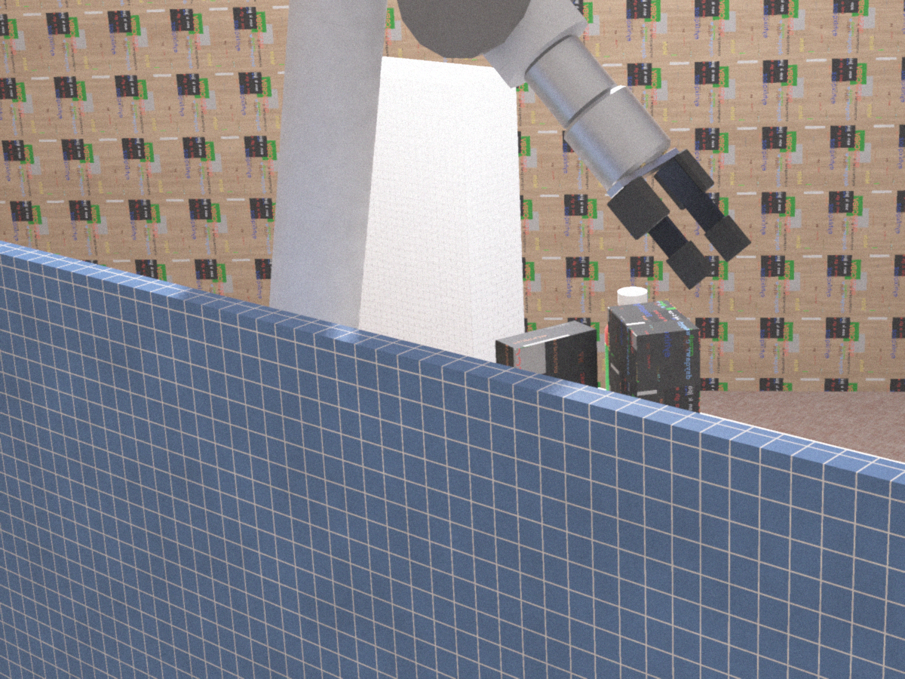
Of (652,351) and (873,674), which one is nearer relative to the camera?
(873,674)

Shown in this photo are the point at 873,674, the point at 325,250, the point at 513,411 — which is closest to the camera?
the point at 873,674

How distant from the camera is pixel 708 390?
13.582ft

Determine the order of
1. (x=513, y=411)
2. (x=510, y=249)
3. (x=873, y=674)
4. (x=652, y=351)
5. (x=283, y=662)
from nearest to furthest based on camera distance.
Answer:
(x=873, y=674)
(x=513, y=411)
(x=283, y=662)
(x=652, y=351)
(x=510, y=249)

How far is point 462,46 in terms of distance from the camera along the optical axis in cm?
121.2

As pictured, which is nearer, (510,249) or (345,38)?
(345,38)

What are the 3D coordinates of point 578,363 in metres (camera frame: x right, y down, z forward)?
(0.116, 0.022, 1.570)

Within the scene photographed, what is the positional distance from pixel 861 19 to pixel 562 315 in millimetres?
973

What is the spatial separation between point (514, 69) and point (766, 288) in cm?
290.8

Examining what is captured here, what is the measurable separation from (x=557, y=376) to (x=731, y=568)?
0.766m

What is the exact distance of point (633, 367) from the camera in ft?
5.142

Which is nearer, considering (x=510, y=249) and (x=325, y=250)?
(x=325, y=250)

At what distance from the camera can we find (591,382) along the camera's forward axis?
5.196ft

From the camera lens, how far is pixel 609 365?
64.84 inches

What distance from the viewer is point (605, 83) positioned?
1.216 metres

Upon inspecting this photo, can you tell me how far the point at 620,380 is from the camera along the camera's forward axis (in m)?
1.615

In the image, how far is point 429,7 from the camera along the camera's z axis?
1.215 meters

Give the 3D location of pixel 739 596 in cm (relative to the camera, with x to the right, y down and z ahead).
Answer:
(13.4, 12.0, 80.0)

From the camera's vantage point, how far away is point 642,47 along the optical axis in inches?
153.46

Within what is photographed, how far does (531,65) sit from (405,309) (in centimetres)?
161.4

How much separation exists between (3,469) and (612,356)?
2.070 ft

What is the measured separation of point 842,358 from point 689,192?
2924mm

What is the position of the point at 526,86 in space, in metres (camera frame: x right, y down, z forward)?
(0.171, -0.587, 3.964)
